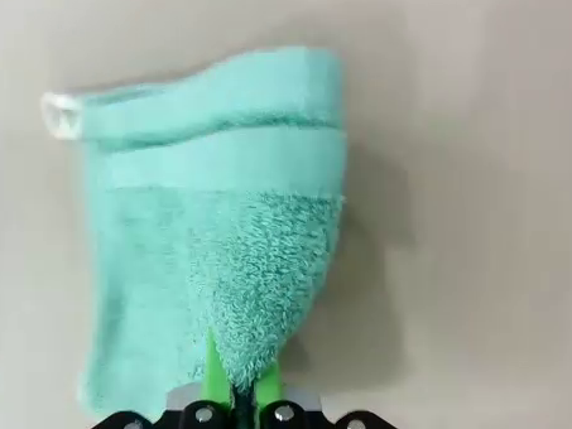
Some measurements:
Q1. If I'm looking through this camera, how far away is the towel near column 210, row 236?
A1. 0.159 meters

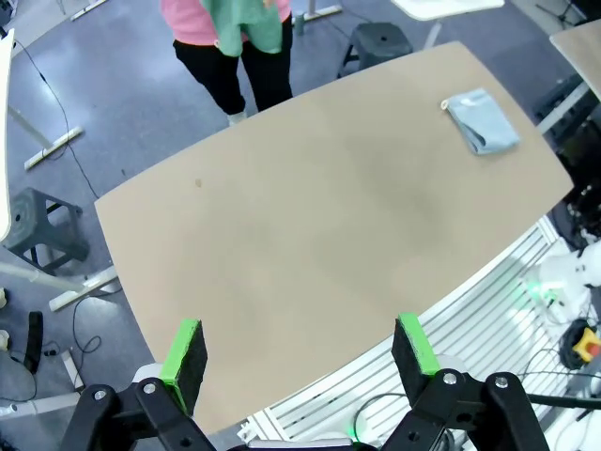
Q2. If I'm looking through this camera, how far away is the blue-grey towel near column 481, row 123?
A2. 0.797 meters

